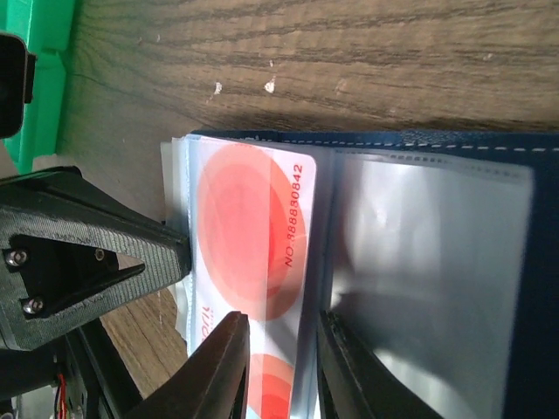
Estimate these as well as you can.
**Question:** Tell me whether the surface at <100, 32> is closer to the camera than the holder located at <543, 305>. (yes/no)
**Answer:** No.

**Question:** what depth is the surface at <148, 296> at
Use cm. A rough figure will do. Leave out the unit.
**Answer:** 21

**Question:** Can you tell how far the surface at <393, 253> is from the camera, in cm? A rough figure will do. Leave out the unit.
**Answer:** 8

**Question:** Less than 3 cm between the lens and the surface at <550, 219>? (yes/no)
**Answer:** No.

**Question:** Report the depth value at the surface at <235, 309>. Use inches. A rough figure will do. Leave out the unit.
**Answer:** 4

